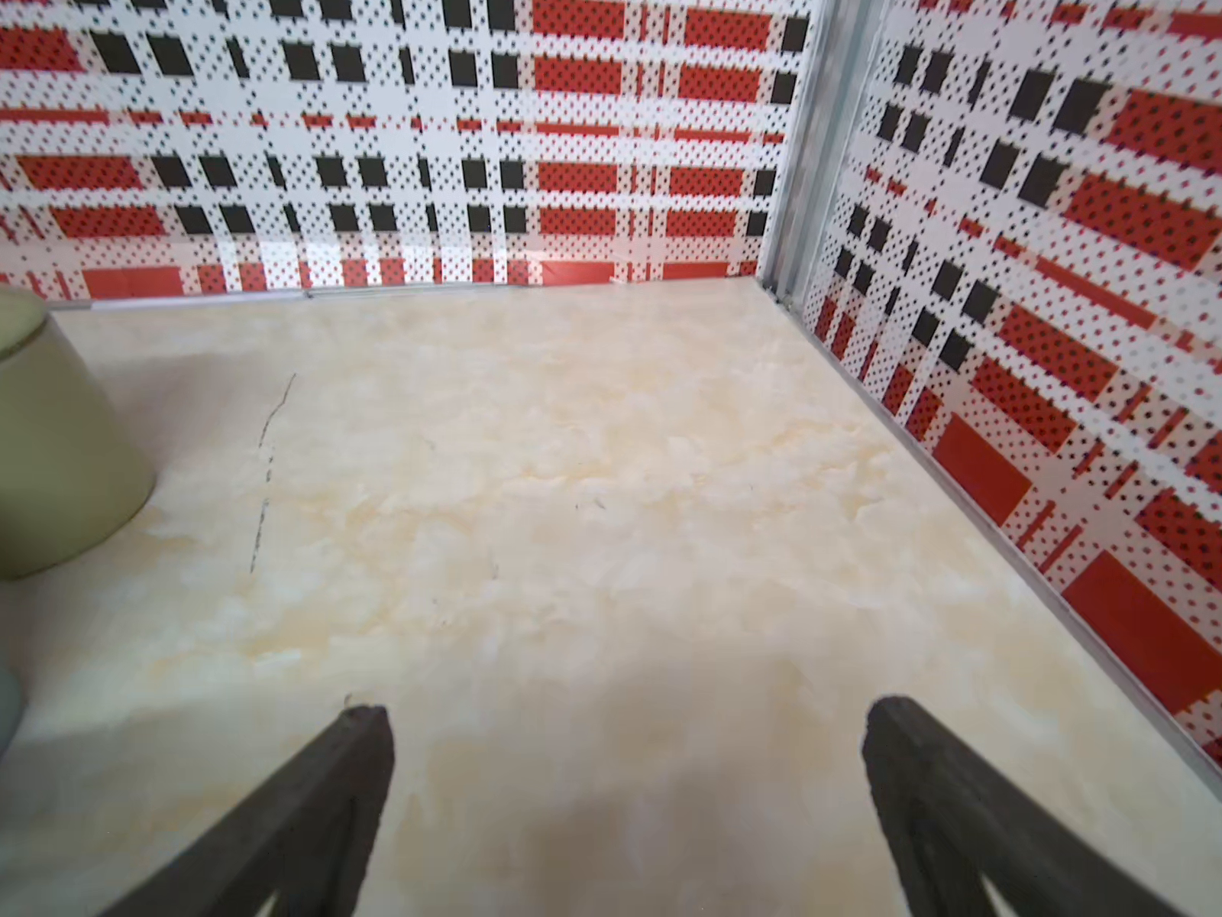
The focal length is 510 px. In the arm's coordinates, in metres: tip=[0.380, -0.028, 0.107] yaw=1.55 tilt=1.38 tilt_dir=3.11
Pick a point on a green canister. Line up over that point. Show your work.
Green canister: pixel (20, 472)
Going straight down, the gripper lands at: (608, 906)
Gap right in the image: about -0.229 m
Gap up in the image: about 0.103 m
Image right, in the arm's axes = (cos(yaw), sin(yaw)) = (cos(1.55), sin(1.55)) = (0.021, 1.000)
Image up, in the arm's axes = (-sin(yaw), cos(yaw)) = (-1.000, 0.021)
Move = gap right * image right + gap up * image up = -0.229 * (0.021, 1.000) + 0.103 * (-1.000, 0.021) = (-0.108, -0.227) m
Goal = tip + move = (0.380, -0.028) + (-0.108, -0.227) = (0.272, -0.255) m
Length of the move = sqrt((-0.108)^2 + (-0.227)^2) = 0.251 m
Lined up before moving (within 0.02 m)? 0.251 >= 0.02, so no
